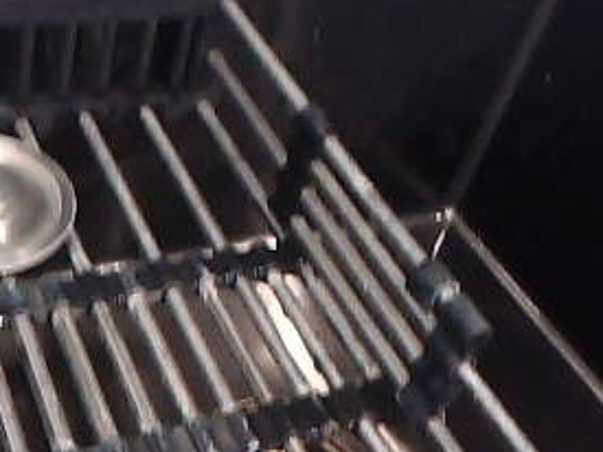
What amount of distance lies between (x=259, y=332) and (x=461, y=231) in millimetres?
321

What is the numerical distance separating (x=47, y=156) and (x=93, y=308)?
0.352 ft

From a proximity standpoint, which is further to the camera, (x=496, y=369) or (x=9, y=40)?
(x=496, y=369)

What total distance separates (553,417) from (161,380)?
0.299 m

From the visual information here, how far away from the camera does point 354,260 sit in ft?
1.312

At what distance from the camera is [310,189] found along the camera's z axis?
1.398ft

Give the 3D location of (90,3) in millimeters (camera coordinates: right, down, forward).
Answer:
(-94, -100, 436)

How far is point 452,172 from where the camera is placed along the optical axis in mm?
688

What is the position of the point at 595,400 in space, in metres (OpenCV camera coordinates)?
(0.171, 0.102, 0.622)

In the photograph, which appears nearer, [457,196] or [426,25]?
[426,25]

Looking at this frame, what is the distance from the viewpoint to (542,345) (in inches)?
25.47

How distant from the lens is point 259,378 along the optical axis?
15.19 inches

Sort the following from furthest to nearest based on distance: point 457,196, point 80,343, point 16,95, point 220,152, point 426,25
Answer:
point 457,196 → point 426,25 → point 220,152 → point 16,95 → point 80,343

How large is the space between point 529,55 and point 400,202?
129 millimetres

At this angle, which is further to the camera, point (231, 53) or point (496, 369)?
point (496, 369)

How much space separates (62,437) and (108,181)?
0.141 meters

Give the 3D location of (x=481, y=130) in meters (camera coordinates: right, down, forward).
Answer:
(0.117, -0.063, 0.667)

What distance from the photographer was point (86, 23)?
17.43 inches

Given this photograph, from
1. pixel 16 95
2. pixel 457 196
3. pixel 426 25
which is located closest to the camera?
pixel 16 95

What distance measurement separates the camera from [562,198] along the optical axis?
63.1 centimetres

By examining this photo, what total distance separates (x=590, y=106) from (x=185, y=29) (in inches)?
10.21

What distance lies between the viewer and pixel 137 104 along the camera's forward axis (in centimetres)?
49.0

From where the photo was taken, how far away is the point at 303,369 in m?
0.405
